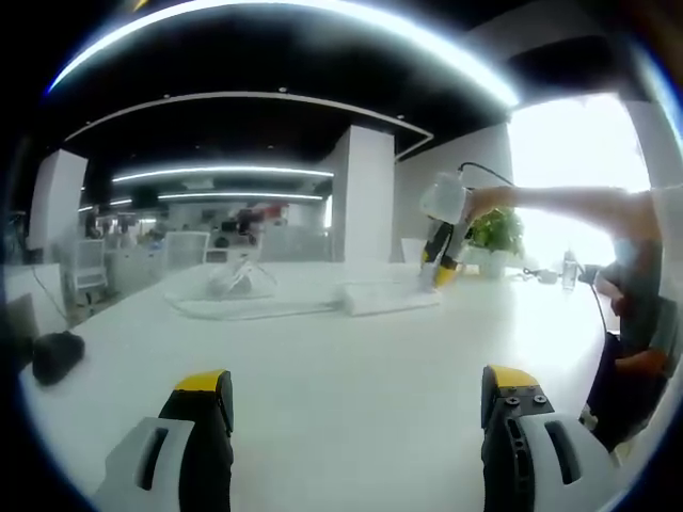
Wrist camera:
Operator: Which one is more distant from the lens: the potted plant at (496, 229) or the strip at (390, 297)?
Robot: The potted plant.
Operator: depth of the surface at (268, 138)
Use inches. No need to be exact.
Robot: Roughly 115 inches.
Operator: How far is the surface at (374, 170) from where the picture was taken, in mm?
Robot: Roughly 2803 millimetres.
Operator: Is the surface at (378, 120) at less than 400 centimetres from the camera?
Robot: Yep.
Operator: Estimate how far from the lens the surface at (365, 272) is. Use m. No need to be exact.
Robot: Roughly 0.82 metres.
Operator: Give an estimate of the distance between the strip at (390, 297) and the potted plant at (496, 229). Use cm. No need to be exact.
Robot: Roughly 72 centimetres.
